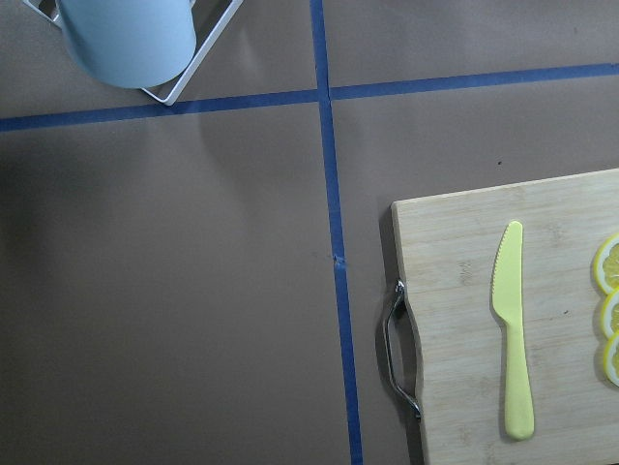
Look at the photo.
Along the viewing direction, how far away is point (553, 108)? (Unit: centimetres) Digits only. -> 36.3
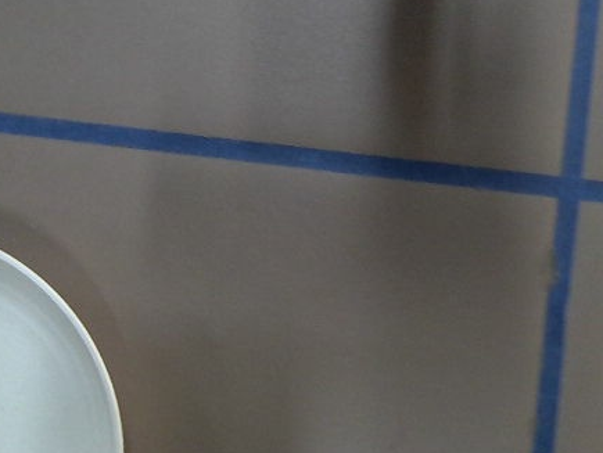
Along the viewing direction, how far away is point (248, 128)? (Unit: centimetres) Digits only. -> 30.4
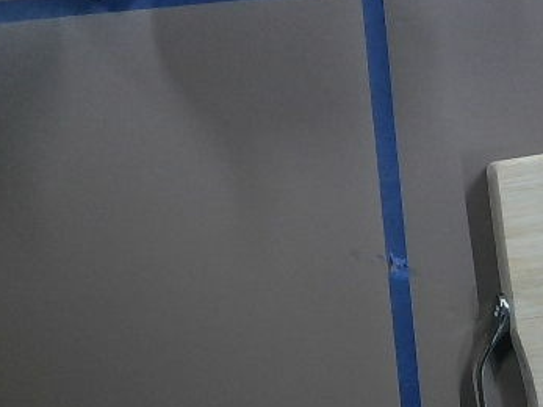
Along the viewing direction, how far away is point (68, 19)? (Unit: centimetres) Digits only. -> 35.1
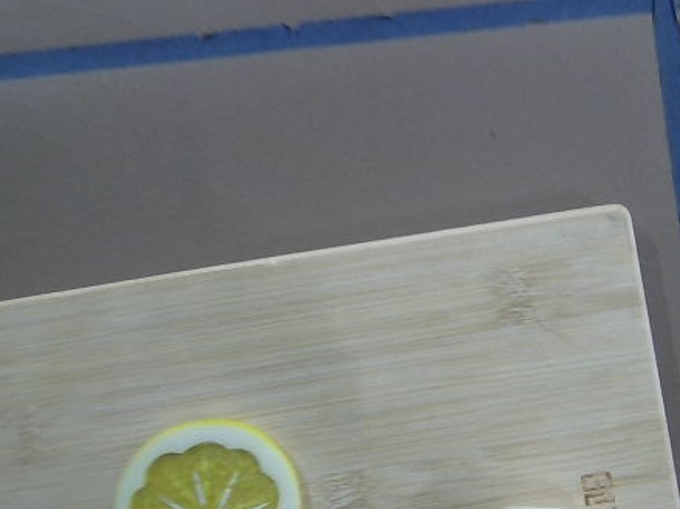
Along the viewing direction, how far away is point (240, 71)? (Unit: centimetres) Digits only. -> 26.1
